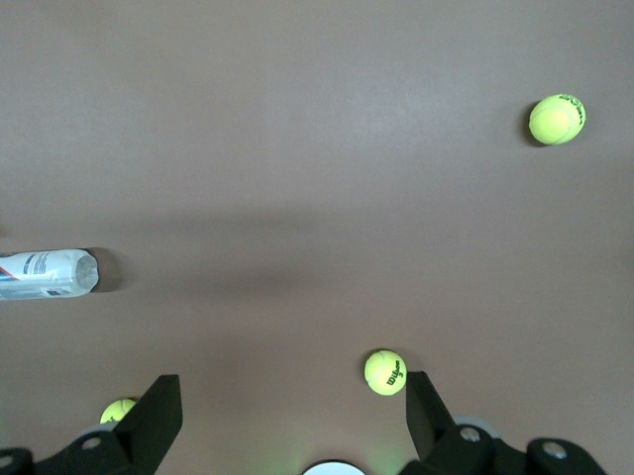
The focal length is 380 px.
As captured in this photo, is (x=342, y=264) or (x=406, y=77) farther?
(x=342, y=264)

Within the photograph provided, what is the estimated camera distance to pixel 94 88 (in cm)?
56.9

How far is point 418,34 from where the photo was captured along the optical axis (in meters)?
0.538

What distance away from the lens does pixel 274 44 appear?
54.8 cm

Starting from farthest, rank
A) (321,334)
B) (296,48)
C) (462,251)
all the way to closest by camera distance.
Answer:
1. (321,334)
2. (462,251)
3. (296,48)

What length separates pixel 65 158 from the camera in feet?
1.948

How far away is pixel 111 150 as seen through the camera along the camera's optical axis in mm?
589

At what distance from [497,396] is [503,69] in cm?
53.1

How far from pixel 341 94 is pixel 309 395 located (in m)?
0.502

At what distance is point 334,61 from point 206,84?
7.50 inches

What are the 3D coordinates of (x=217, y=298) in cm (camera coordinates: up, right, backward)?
(-9.9, -17.0, -63.7)

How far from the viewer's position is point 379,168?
0.582m

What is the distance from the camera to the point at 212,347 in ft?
2.156

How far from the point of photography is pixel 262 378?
66.7 centimetres

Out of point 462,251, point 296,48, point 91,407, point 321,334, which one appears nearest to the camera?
point 296,48

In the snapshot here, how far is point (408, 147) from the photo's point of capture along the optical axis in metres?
0.574

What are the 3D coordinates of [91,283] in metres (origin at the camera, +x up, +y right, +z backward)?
(-0.071, -0.361, -0.603)

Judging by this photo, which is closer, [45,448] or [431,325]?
[431,325]

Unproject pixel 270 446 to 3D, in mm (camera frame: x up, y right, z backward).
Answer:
(-382, -89, -699)

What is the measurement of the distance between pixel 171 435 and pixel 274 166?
48.2cm

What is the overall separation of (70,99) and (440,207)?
1.921ft

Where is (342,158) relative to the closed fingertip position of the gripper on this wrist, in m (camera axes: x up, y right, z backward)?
(0.181, 0.045, -0.417)

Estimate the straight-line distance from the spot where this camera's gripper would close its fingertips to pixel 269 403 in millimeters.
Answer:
569

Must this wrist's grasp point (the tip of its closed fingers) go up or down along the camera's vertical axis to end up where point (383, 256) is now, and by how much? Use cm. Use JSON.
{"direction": "up", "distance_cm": 3.1}

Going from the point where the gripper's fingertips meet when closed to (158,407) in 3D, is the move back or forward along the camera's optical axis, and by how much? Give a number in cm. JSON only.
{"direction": "back", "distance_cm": 3.4}

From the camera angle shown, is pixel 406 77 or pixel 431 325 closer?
pixel 406 77

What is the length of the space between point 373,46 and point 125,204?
450 mm
